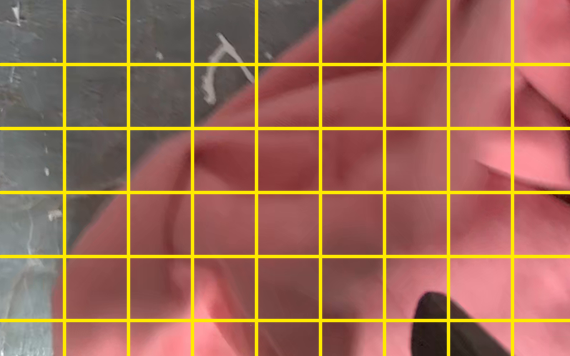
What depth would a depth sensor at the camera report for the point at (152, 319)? 14.1 centimetres
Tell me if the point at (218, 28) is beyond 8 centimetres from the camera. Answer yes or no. Yes
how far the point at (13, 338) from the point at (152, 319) 6.3 centimetres
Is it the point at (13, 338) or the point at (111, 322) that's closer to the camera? The point at (111, 322)
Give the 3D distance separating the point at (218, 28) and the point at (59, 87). 6.3 centimetres
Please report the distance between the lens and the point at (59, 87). 16.0 centimetres
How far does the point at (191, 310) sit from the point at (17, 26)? 10.6 centimetres
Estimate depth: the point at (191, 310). 14.6 centimetres
